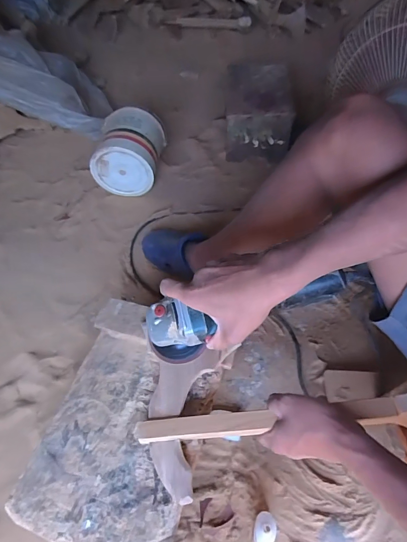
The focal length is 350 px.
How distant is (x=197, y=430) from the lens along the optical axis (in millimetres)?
451

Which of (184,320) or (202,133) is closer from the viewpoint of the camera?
(184,320)

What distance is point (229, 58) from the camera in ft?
4.839

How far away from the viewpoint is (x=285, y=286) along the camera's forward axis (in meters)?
0.367

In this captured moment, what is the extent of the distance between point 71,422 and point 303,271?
38.1 cm

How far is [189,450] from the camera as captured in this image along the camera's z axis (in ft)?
1.544

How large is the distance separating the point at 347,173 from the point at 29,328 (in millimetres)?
695

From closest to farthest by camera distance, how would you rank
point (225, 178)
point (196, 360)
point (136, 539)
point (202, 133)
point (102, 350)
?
point (136, 539), point (196, 360), point (102, 350), point (225, 178), point (202, 133)

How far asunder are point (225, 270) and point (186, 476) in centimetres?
25.5

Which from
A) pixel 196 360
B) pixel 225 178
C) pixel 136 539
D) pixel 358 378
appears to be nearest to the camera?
pixel 136 539

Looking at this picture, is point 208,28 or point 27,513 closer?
point 27,513

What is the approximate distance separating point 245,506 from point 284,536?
0.066 metres

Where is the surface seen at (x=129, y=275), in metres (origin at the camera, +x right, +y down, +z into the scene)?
(-0.181, 0.011, 0.848)

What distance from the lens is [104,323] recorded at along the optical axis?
581mm

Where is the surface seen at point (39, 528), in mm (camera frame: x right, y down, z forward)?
(-196, 307, 421)

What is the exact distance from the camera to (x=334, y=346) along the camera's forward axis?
2.421 feet

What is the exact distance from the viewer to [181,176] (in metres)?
1.103

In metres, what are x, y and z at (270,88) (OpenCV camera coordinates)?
(0.207, -0.572, 1.089)

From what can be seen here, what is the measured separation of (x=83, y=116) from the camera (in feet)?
3.614

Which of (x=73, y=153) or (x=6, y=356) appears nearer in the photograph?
(x=6, y=356)

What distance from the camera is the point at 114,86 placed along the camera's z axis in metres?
1.385

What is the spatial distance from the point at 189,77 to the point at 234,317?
4.402ft

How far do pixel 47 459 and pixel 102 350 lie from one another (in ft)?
0.529
